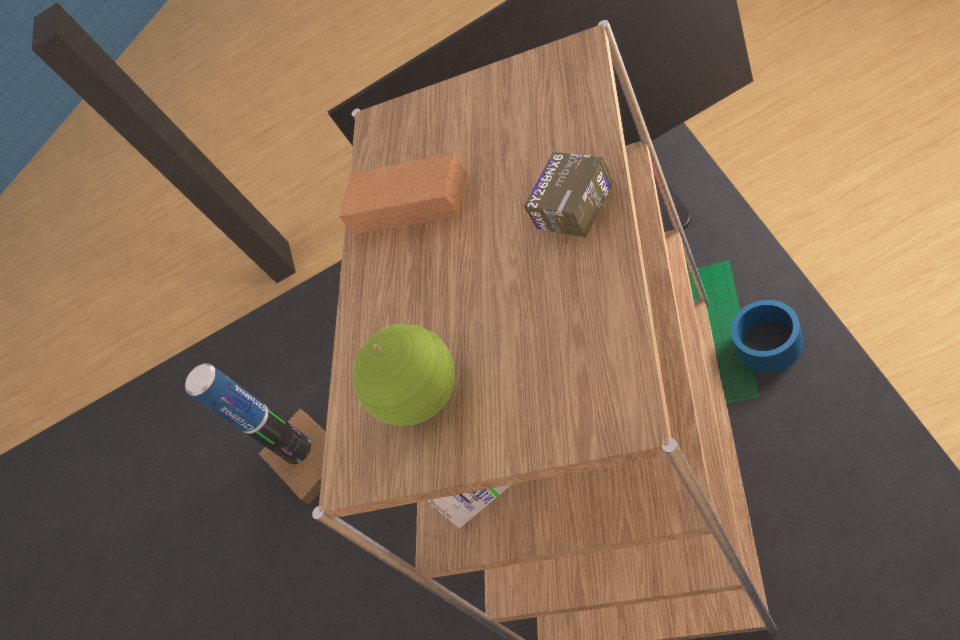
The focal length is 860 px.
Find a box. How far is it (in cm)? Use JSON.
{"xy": [569, 193], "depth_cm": 74.2}
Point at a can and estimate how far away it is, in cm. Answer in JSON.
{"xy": [225, 397], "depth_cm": 127.1}
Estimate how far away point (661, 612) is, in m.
1.092
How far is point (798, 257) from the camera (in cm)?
201.4
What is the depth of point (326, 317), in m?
1.640
